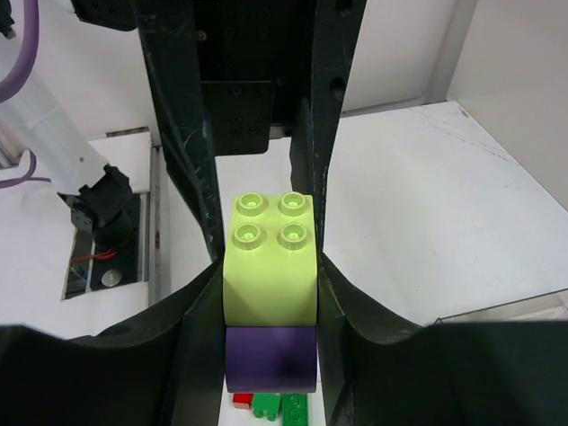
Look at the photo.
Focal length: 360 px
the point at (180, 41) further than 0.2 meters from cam no
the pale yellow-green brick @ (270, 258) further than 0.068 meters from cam yes
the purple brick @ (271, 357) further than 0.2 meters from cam no
